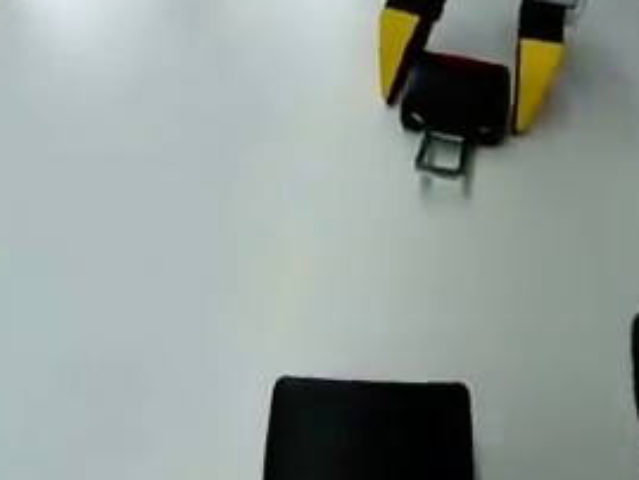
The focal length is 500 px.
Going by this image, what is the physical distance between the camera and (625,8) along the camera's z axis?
0.377m

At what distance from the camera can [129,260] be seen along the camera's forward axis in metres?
0.189

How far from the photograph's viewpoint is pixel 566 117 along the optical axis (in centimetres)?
24.0

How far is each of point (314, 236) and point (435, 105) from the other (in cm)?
8.5

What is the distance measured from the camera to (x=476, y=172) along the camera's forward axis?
0.688 feet

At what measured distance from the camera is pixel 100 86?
11.63 inches

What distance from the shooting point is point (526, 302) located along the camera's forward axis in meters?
0.162

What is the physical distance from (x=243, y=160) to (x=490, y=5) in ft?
0.830

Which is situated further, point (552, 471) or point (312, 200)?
point (312, 200)

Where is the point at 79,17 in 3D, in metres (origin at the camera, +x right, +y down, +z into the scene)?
(-0.231, -0.221, 0.411)

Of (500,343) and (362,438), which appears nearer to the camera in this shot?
(362,438)

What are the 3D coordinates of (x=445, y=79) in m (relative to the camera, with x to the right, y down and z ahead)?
(0.055, -0.075, 0.218)

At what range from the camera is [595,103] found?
9.87 inches

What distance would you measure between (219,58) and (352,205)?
16.2 cm

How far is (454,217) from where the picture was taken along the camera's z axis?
191mm

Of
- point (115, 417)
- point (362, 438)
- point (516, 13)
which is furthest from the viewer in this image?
point (516, 13)

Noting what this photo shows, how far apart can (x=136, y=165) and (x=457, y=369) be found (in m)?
0.173

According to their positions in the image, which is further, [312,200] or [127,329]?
[312,200]

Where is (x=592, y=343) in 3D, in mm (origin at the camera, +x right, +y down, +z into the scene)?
(93, 33, 150)

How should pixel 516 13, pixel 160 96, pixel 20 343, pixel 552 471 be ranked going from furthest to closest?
pixel 516 13 → pixel 160 96 → pixel 20 343 → pixel 552 471

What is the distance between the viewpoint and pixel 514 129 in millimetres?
227

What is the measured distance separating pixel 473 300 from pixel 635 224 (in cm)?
9.1

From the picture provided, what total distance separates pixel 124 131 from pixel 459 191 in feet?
0.571
